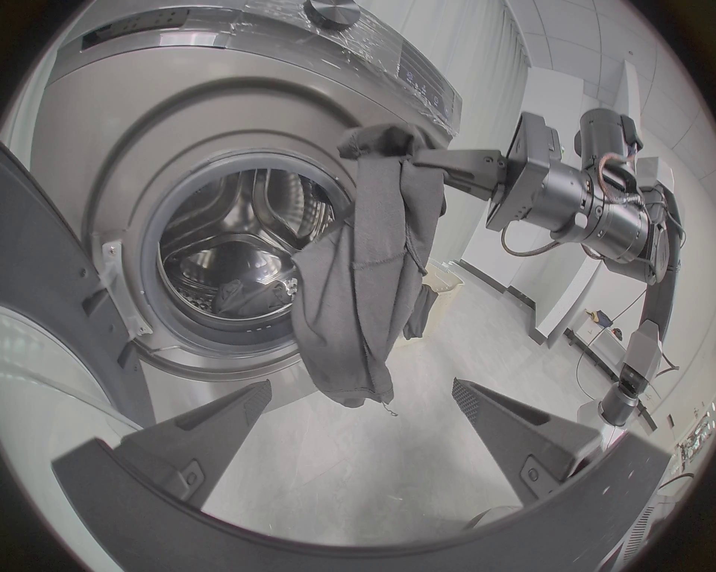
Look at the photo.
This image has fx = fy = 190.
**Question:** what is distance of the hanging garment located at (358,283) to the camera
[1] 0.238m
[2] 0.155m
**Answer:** [2]

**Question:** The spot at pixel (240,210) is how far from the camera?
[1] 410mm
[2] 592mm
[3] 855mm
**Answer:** [1]

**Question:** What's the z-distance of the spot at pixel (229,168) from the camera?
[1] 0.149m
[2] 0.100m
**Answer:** [1]

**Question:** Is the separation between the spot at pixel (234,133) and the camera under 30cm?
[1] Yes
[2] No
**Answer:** [1]

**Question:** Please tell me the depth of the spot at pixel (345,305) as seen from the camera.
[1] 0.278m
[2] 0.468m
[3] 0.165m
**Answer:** [3]

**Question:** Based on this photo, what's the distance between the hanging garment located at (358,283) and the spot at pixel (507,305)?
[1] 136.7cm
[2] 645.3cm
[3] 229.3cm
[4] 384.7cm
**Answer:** [3]

